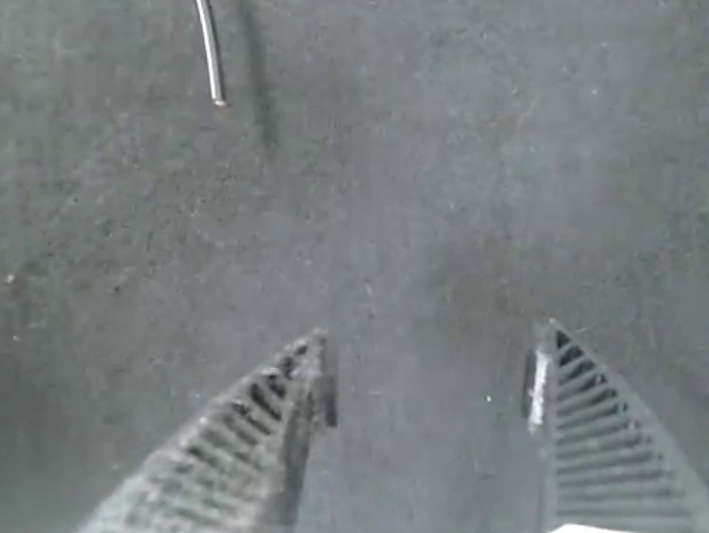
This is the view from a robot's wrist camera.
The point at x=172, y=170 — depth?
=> Roughly 181 millimetres.
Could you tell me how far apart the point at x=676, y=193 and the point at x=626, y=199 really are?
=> Roughly 14 millimetres.
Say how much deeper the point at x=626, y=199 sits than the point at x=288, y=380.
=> Roughly 64 millimetres.
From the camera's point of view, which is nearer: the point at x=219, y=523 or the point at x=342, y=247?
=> The point at x=219, y=523.
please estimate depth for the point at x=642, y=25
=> Roughly 185 millimetres.
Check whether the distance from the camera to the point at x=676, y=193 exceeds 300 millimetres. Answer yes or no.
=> No.
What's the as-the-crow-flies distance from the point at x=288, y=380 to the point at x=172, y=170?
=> Roughly 88 millimetres.
